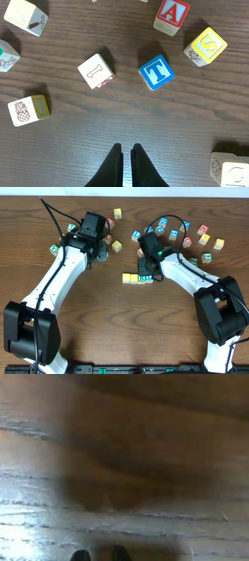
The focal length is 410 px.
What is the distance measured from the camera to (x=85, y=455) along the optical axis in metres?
0.111

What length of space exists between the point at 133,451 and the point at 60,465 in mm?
21

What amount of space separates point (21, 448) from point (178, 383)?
0.046m

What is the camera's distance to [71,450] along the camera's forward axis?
0.362 feet

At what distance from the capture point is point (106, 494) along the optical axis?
0.113 meters

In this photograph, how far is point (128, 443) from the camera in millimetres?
110

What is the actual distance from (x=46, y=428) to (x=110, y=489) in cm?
2.4

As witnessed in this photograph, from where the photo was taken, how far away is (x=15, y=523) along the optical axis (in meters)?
0.115

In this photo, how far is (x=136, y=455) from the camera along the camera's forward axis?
0.111 m

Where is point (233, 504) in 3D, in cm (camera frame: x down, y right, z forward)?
(1.0, 2.9, 11.4)

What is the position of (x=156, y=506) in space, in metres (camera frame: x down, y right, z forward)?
(0.011, 0.008, 0.114)

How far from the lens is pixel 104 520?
0.115 metres

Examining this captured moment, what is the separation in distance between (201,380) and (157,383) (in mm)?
11

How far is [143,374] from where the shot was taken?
0.105 metres

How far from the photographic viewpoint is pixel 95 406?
0.107m

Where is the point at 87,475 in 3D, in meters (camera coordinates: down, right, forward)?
(0.002, -0.010, 0.112)

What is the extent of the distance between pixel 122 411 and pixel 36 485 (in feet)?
0.104
